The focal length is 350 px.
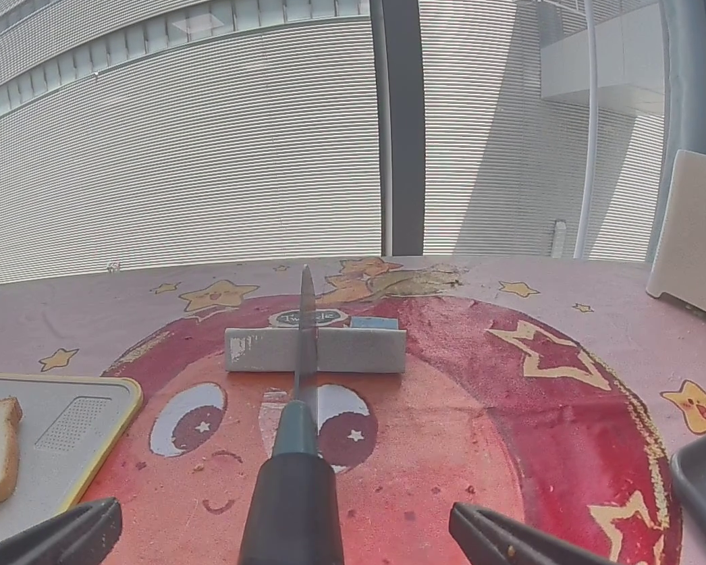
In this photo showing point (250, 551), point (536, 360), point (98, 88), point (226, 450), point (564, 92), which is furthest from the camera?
point (98, 88)

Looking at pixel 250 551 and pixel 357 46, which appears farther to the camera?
pixel 357 46

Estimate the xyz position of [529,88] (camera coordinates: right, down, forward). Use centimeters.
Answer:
(36.1, -39.3, 65.1)

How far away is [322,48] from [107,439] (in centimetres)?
81.6

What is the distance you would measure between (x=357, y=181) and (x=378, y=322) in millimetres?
598

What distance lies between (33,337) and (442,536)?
390 mm

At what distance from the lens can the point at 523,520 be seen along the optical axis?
0.121m

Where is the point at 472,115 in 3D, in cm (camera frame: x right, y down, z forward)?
(24.3, -33.5, 67.9)

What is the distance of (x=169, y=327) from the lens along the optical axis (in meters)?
0.280

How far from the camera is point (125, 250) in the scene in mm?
875

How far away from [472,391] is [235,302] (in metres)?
0.232

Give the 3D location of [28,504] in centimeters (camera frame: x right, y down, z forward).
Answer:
(-14.8, 10.0, 9.9)

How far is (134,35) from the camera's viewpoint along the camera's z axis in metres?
0.653

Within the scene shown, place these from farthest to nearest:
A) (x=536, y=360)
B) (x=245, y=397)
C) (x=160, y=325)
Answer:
1. (x=160, y=325)
2. (x=536, y=360)
3. (x=245, y=397)

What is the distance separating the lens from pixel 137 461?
0.462 ft

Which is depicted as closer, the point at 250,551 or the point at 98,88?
the point at 250,551

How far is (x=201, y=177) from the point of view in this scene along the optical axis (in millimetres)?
805

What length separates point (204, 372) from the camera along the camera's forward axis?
0.219m

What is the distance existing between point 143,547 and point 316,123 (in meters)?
0.810

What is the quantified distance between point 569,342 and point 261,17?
0.799 m

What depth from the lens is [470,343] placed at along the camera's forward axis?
0.255 metres

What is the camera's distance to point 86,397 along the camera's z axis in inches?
7.04

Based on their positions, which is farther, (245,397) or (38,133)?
(38,133)
